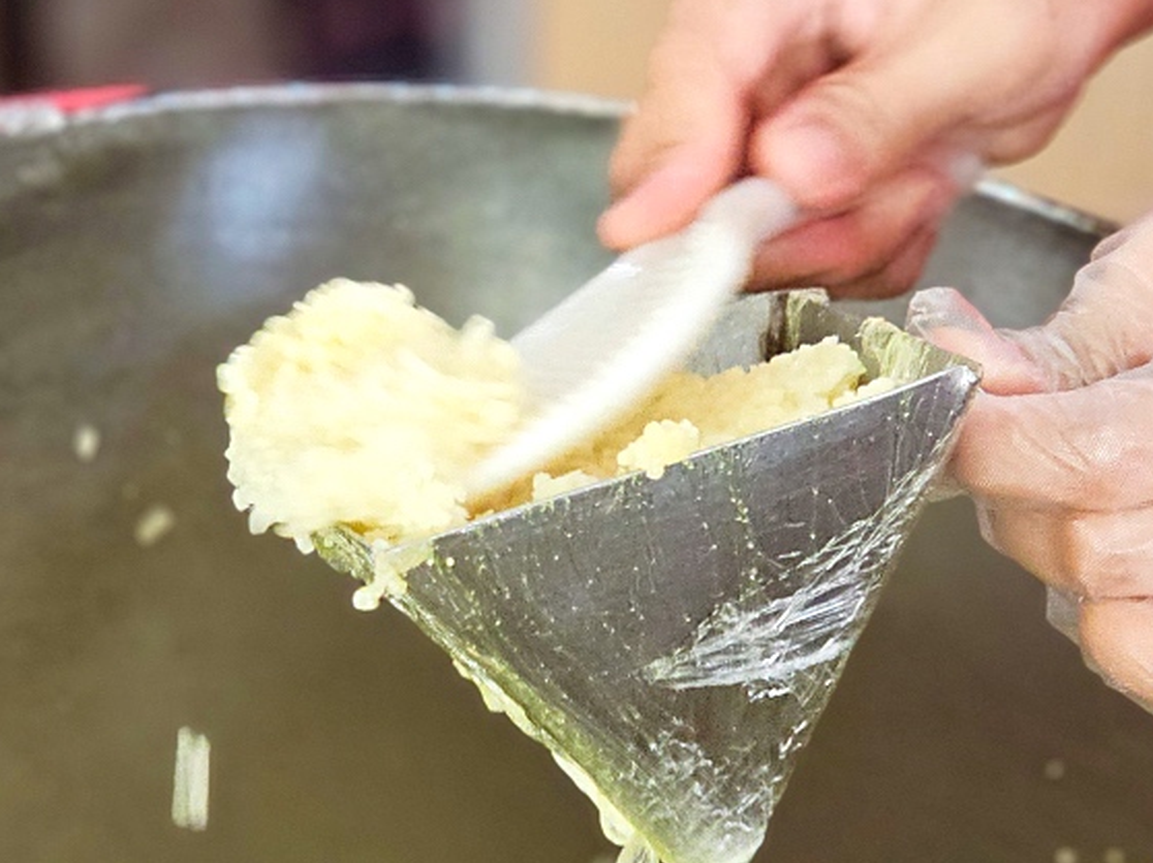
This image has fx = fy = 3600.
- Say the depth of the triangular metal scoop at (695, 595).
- about 71.0cm
